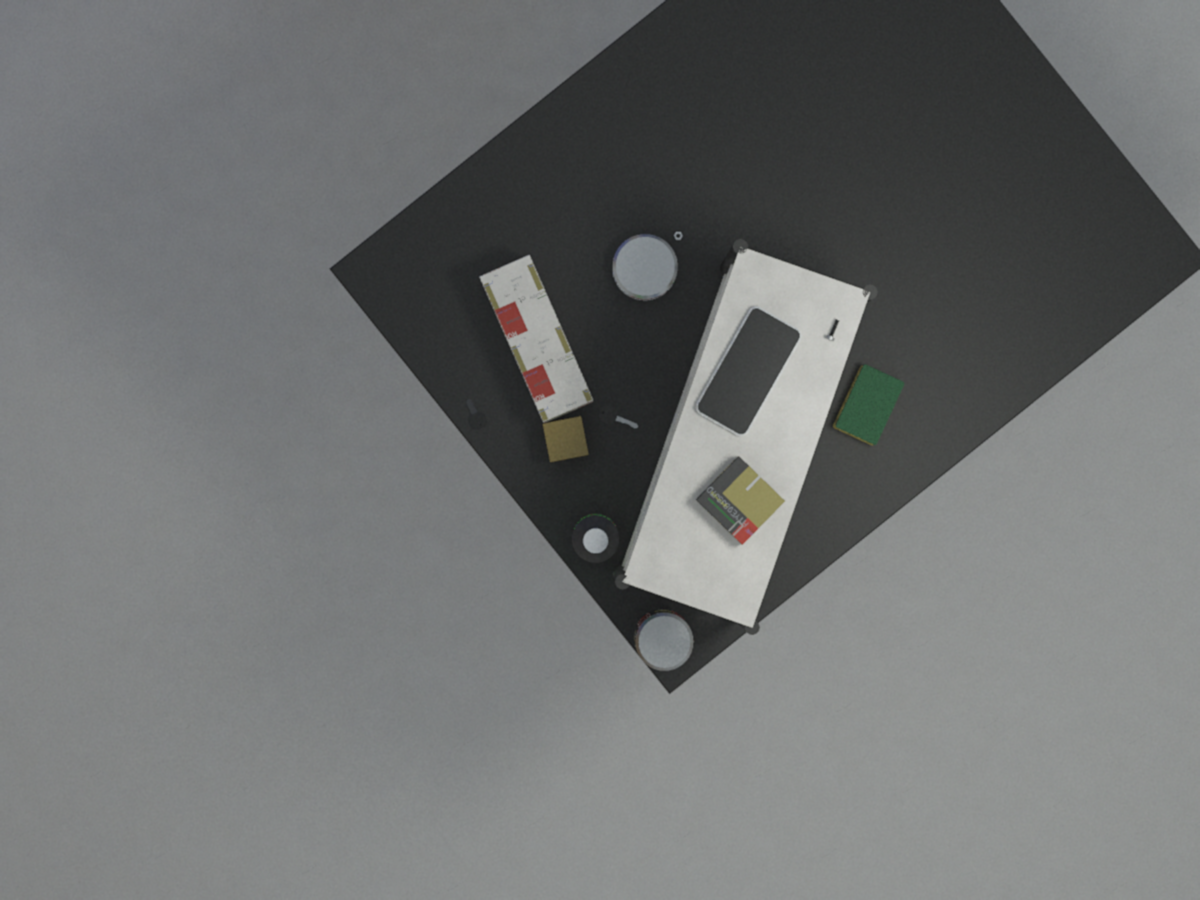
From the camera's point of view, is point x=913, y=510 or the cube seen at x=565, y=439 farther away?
point x=913, y=510
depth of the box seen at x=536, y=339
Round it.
approximately 324 cm
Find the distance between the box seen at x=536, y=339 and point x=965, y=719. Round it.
approximately 125 cm
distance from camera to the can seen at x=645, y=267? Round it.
approximately 327 cm
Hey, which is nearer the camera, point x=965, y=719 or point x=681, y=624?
point x=681, y=624
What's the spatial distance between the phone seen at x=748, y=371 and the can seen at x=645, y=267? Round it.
approximately 34 cm
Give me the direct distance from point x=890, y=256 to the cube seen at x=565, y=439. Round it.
approximately 50 cm
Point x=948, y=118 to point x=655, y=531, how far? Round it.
approximately 74 cm
